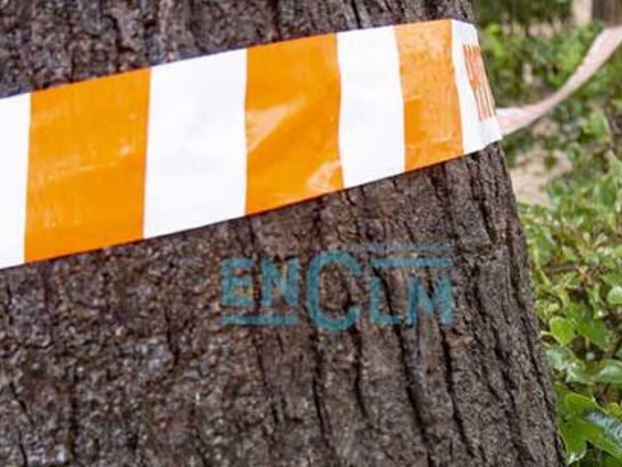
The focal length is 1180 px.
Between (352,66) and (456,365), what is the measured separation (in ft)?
1.22

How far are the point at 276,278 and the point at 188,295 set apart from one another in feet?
0.32

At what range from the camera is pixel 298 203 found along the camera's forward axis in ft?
4.14

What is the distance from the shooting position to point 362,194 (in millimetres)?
1302

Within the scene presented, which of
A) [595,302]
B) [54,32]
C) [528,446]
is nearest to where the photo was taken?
[54,32]

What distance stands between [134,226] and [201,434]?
23 centimetres

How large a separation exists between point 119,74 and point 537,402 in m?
0.69

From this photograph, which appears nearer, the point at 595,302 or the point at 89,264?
the point at 89,264

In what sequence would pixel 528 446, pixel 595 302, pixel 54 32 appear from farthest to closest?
pixel 595 302 > pixel 528 446 > pixel 54 32

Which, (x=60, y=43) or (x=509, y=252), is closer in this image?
(x=60, y=43)

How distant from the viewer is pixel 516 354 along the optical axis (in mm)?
1471

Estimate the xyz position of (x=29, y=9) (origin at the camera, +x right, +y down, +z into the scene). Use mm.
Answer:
(-282, -224, 1172)

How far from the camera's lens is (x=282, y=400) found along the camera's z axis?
1.26 metres

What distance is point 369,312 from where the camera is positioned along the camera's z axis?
1305 mm

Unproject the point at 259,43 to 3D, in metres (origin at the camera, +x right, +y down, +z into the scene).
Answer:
(-0.05, -0.20, 1.23)

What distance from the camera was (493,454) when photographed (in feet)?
4.67

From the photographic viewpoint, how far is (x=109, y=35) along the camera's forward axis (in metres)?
1.19

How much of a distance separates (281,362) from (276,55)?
1.07 feet

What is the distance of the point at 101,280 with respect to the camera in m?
1.21

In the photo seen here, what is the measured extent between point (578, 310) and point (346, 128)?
976 millimetres

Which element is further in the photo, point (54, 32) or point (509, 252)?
point (509, 252)

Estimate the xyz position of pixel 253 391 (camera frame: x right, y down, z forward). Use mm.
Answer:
(-61, 167, 1253)

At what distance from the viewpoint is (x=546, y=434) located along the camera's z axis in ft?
4.99
